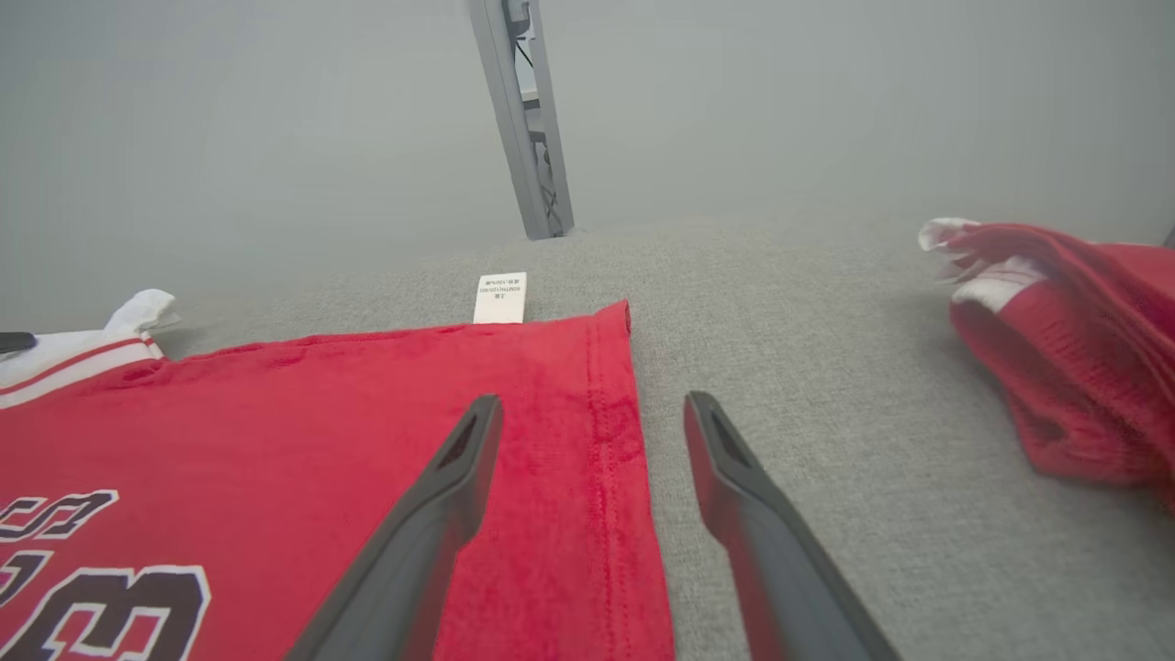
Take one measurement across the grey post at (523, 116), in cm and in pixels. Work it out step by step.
Real span ≈ 7.5 cm
Edges: (496, 121), (555, 112)
Span in the image = √((555 − 496)² + (121 − 112)²) = 60 px
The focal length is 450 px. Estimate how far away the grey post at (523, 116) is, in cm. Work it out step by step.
Distance = focal length × real span ÷ span in the image = 450 × 7.5 ÷ 60 = 56.2 cm
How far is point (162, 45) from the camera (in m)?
0.494
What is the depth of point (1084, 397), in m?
0.137
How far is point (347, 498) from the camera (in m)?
0.162
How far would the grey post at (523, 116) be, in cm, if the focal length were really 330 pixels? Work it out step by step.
Distance = focal length × real span ÷ span in the image = 330 × 7.5 ÷ 60 = 41.2 cm
